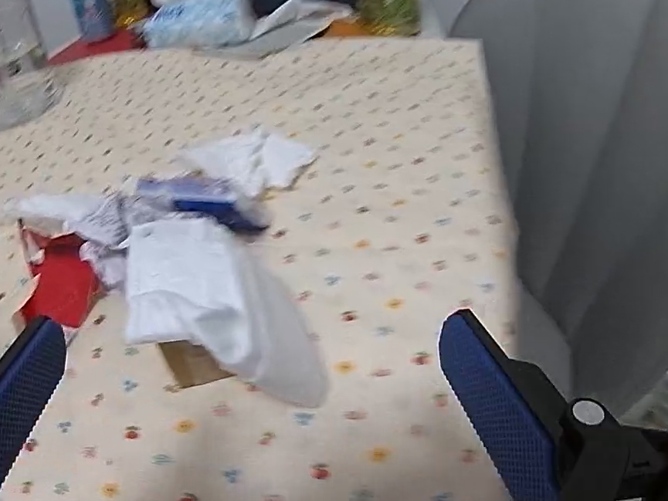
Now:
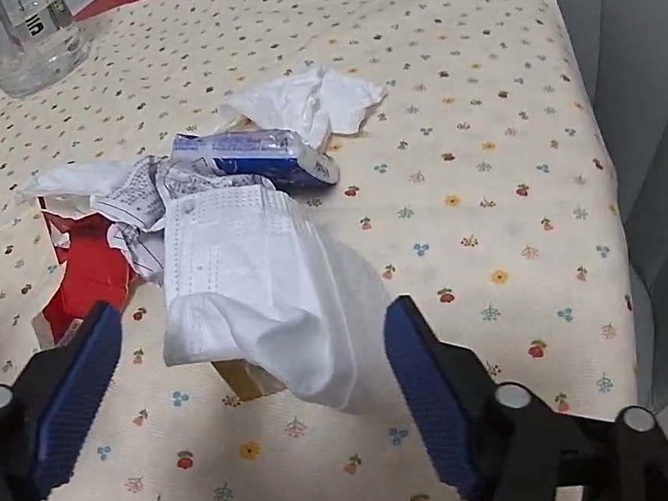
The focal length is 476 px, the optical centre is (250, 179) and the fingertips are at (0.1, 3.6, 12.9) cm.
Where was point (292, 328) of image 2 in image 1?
[221, 316]
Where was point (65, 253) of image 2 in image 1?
[38, 268]
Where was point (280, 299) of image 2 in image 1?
[214, 299]
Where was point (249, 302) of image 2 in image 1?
[190, 298]
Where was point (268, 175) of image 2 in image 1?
[212, 214]
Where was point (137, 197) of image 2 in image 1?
[106, 222]
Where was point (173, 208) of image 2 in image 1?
[136, 231]
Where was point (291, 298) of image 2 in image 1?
[222, 298]
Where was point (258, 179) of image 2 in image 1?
[204, 215]
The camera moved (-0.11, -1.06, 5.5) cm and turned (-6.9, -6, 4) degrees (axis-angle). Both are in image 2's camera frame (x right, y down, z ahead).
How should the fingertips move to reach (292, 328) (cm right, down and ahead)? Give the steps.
Match in image 1: (221, 316)
Lens distortion: small
With the camera's turn undone = (221, 316) rotated by (6.9, 6, -4) degrees = (278, 256)
Shift in y = 256 - 328 = -72 px
Pixels from centre = 256 - 179 = 77 px
Depth = (focal length × move down - pixels from centre × move ahead) / shift = (476 × (-1.06) - 77 × 5.5) / (-72) = (-504.56 - 423.5) / (-72) = -928.06 / (-72) = 12.9 cm
Right of the camera ≈ 1.2 cm
Down from the camera ≈ 4.2 cm
Offset = (right, down, depth) - fingertips = (1.2, 4.2, 12.9) - (0.1, 3.6, 12.9) = (1.1, 0.6, 0.0) cm
Between the fingers? yes
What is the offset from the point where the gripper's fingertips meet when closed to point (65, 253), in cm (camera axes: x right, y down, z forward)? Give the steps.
Match in image 1: (38, 268)
Lens distortion: too large to triangulate
Depth ≈ 25.5 cm
Right of the camera ≈ -10.6 cm
Down from the camera ≈ 4.2 cm
Offset = (right, down, depth) - fingertips = (-10.6, 4.2, 25.5) - (0.1, 3.6, 12.9) = (-10.7, 0.6, 12.6) cm
Between the fingers? no
